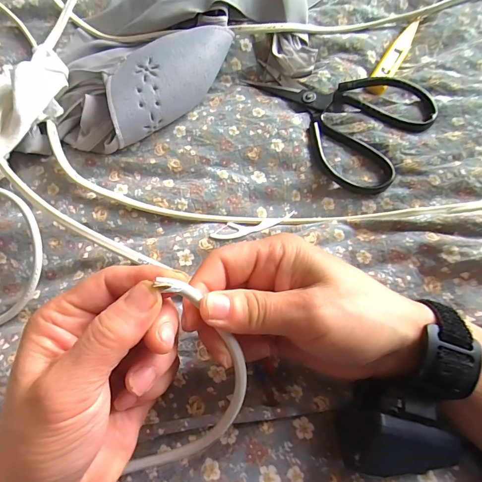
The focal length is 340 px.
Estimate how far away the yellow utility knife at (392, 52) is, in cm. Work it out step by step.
Edges: (419, 17), (371, 93)
True span across the view ≈ 9.0 cm
Apparent span = √((419 - 371)² + (93 - 17)²) = 90 px
Depth = focal length · true span / apparent span = 340 · 9.0 / 90 = 34.0 cm
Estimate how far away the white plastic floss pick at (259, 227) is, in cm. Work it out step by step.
Edges: (210, 233), (286, 220)
True span across the view ≈ 6.4 cm
Apparent span = √((286 - 210)² + (233 - 220)²) = 77 px
Depth = focal length · true span / apparent span = 340 · 6.4 / 77 = 28.3 cm
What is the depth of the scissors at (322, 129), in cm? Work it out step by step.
Edges: (247, 82), (437, 114)
True span across the view ≈ 17.9 cm
Apparent span = √((437 - 247)² + (114 - 82)²) = 193 px
Depth = focal length · true span / apparent span = 340 · 17.9 / 193 = 31.5 cm
